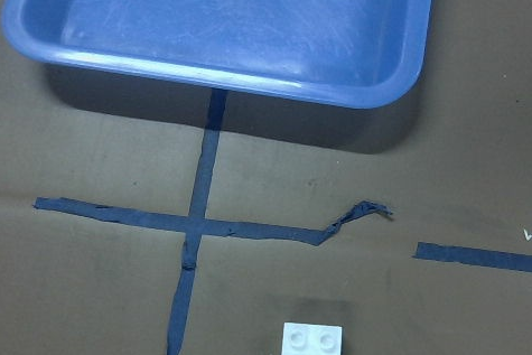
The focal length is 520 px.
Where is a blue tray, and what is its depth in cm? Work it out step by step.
Location: (319, 28)
Endpoints: (5, 31), (426, 31)
Apparent size = 426 - 5 = 421 px
Actual size ≈ 25.7 cm
Distance from the camera = focal length × actual size / apparent size = 520 × 25.7 / 421 = 31.7 cm
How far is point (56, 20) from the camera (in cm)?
35.1
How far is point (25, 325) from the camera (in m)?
0.307
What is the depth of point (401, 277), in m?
0.310
